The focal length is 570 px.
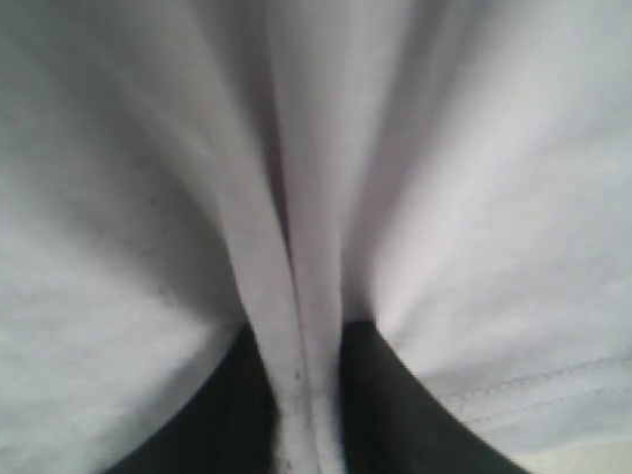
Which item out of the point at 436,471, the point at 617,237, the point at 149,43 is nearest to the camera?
the point at 436,471

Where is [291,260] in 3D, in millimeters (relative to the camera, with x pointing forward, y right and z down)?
(113, -5, 5)

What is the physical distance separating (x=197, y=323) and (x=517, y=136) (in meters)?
0.073

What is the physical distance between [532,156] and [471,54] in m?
0.023

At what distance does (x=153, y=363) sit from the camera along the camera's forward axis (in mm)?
123

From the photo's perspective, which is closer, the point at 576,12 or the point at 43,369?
the point at 576,12

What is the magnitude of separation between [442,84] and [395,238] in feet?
0.099

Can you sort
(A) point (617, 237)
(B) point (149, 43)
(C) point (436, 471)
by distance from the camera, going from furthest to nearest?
(A) point (617, 237) > (B) point (149, 43) > (C) point (436, 471)

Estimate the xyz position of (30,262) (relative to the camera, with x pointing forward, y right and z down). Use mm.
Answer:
(111, -56, 5)

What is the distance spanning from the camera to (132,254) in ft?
0.366

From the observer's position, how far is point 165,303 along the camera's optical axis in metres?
0.117

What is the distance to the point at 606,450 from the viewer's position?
0.138 metres

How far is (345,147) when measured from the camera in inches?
4.06

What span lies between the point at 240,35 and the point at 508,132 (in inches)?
2.04

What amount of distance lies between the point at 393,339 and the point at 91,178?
68 millimetres

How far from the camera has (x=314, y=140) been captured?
10.2cm

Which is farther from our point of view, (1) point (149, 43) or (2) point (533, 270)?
(2) point (533, 270)

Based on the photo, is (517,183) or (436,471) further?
(517,183)

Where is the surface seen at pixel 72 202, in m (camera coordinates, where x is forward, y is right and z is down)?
(0.106, -0.046, -0.007)

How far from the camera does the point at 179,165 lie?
0.342ft

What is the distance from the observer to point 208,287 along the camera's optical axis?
11.6 cm

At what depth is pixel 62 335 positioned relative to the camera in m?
0.119

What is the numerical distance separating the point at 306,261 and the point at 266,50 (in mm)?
41
